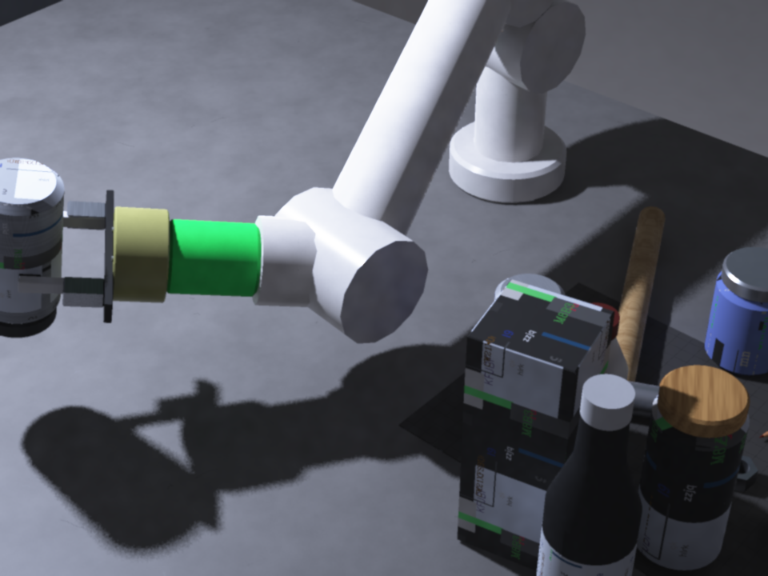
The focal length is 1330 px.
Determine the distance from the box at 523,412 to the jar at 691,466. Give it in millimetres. approx. 120 millimeters
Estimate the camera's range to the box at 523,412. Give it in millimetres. approx. 875 millimeters
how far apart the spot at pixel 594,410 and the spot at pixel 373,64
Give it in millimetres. approx. 886 millimeters
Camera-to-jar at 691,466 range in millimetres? approx. 889 millimeters
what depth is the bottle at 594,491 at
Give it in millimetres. approx. 791 millimeters
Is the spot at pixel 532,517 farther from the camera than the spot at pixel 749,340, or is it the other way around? the spot at pixel 749,340
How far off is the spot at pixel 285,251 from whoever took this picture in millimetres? approx. 1015 millimeters
